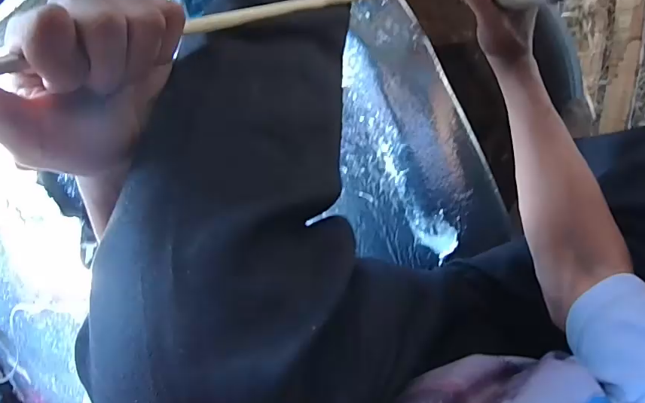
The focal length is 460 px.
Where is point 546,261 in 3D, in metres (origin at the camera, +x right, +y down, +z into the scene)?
(0.189, 0.060, 0.364)

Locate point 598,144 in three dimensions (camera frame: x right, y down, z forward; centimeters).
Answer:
(33.1, -5.4, 48.5)

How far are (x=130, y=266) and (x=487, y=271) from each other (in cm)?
38.7

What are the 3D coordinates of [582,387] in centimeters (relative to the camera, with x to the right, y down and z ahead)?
(16.5, 13.4, 25.6)

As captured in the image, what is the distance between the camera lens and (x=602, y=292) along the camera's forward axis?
30.2 centimetres

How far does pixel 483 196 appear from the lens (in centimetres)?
52.7

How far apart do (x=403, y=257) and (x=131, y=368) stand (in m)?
0.460

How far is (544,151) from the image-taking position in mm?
376

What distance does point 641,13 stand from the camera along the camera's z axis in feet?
2.023

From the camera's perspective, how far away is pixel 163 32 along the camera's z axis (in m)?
0.175

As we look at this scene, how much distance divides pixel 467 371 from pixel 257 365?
24.5cm

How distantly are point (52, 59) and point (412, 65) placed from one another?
15.87 inches

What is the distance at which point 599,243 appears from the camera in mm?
337

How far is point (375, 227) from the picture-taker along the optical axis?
558mm

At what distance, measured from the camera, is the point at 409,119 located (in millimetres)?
495

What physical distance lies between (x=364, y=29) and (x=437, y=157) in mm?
163

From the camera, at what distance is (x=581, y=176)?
0.359 meters
